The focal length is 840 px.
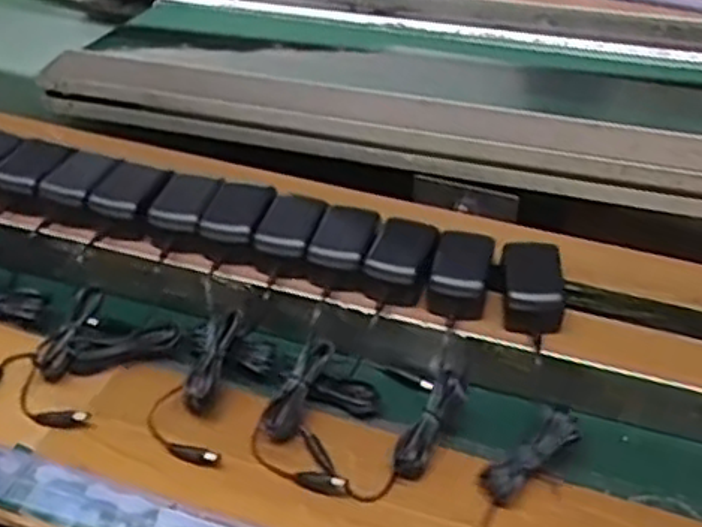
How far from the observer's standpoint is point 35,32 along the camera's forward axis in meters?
1.079

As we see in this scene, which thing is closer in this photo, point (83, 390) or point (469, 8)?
point (83, 390)

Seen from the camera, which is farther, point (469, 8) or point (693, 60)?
point (469, 8)

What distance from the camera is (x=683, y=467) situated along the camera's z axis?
1.772ft

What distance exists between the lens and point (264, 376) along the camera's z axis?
2.021ft

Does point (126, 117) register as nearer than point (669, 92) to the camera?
No

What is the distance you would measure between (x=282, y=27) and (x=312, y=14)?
0.037 m

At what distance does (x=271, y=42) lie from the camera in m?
0.887

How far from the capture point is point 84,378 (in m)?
0.627

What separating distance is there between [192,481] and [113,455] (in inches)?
2.30

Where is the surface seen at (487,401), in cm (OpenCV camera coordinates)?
(9.9, 10.1, 60.1)

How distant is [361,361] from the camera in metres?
0.629

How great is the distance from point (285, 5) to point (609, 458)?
23.34 inches

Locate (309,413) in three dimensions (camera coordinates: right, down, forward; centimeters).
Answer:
(-2.8, 10.5, 59.0)

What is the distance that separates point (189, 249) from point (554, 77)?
36.5 cm

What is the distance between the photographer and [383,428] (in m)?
0.584

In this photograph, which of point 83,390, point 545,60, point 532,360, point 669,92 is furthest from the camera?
point 545,60

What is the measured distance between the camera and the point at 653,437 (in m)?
0.561

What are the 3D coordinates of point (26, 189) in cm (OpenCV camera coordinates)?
(-24.7, -5.7, 68.3)

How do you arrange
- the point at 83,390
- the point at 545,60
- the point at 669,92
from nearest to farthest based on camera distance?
1. the point at 83,390
2. the point at 669,92
3. the point at 545,60

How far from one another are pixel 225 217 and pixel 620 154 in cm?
30.1

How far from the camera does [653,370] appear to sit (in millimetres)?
542

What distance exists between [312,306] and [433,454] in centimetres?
14.2
